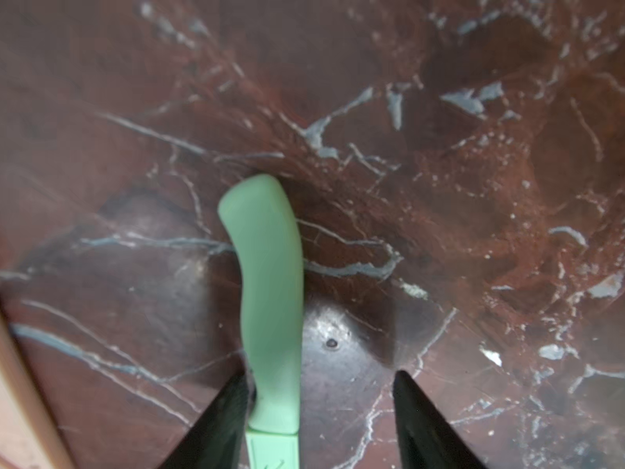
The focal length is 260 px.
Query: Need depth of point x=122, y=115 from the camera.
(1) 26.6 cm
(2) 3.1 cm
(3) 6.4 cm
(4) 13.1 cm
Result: (3)
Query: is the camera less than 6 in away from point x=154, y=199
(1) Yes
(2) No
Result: (1)
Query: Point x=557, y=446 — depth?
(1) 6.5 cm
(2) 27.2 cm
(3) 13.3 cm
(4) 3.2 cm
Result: (3)
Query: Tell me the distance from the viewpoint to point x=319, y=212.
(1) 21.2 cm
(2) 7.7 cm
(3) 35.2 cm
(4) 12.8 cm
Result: (2)
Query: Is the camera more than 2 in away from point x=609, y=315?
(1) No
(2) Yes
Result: (2)
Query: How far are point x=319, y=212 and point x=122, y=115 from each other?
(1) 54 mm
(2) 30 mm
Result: (1)
